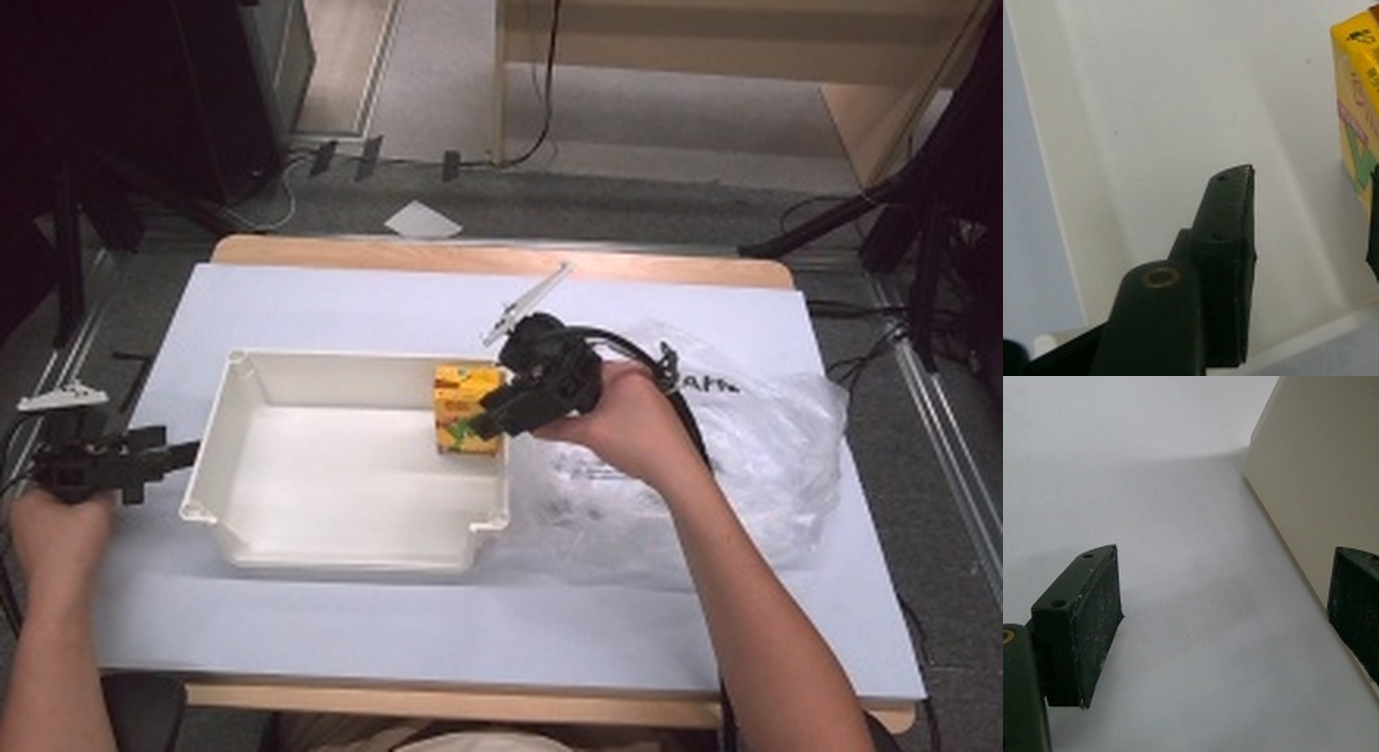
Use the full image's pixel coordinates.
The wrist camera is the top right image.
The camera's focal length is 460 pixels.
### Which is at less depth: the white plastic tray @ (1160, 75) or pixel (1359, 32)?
Pixel (1359, 32), I think.

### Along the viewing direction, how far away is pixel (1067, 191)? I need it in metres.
It's 0.24 m away.

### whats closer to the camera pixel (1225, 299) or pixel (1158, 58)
Pixel (1225, 299) is in front.

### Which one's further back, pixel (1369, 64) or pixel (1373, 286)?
Pixel (1373, 286) is more distant.

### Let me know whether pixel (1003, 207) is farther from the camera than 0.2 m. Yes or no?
yes

